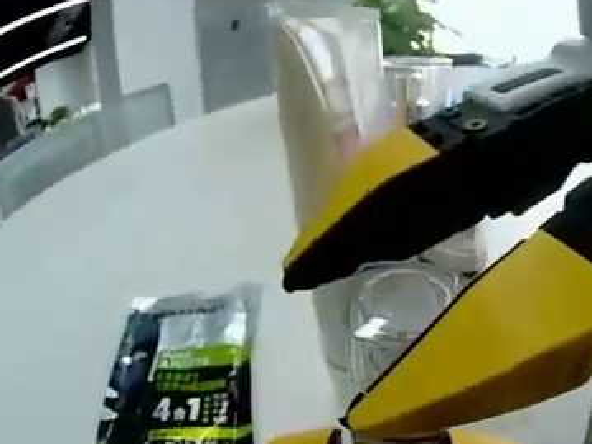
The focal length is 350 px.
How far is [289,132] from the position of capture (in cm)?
10.2

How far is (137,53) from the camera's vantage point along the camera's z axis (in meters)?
2.15

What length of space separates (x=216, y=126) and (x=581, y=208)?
3.065 feet

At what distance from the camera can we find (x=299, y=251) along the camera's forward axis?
8.2 cm

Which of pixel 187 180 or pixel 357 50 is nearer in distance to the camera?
pixel 357 50

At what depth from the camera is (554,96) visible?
0.07 meters

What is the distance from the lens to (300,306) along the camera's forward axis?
0.25 metres

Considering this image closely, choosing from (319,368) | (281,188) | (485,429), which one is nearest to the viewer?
(485,429)

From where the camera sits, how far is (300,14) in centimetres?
8.6

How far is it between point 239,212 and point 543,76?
0.36 m

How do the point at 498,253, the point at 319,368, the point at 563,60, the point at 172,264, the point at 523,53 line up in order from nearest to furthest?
the point at 563,60 < the point at 319,368 < the point at 498,253 < the point at 172,264 < the point at 523,53

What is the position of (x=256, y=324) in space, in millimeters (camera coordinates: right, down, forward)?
(-30, 71, 242)

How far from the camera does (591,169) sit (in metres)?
0.42

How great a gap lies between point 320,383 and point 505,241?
0.22 meters

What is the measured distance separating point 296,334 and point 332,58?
179mm

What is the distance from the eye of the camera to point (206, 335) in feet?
0.78

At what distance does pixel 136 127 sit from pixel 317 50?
1885 millimetres

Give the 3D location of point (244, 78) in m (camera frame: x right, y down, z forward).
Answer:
(-0.495, -1.253, 2.871)

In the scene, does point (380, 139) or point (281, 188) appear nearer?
point (380, 139)

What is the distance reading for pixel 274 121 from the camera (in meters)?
0.83

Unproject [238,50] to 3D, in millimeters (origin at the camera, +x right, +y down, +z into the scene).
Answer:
(-570, -1495, 2777)

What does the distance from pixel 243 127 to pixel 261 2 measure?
2.27m
